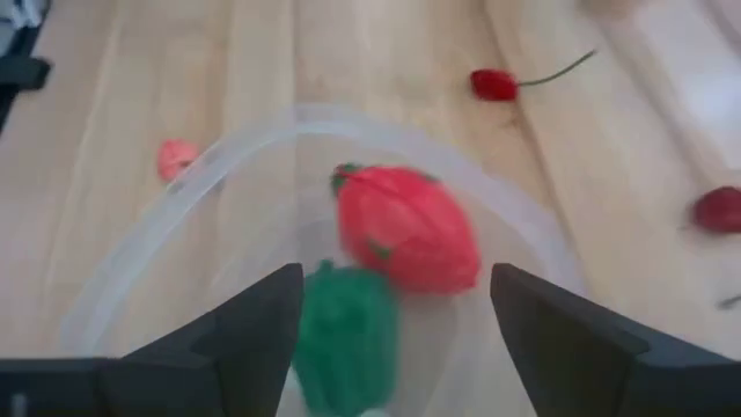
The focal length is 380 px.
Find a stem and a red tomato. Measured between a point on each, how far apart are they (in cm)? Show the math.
Stem: pixel (591, 53), depth ≈ 23.7 cm
Red tomato: pixel (405, 227), depth ≈ 14.3 cm
Difference in the image plane ≈ 16.6 cm
Depth difference = 23.7 − 14.3 = 9.4 cm
Straight-line distance = √(difference in the image plane² + depth difference²) = √(16.6² + 9.4²) = 19.1 cm
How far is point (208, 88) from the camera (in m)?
0.247
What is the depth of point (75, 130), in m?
0.240
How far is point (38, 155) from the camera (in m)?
0.233
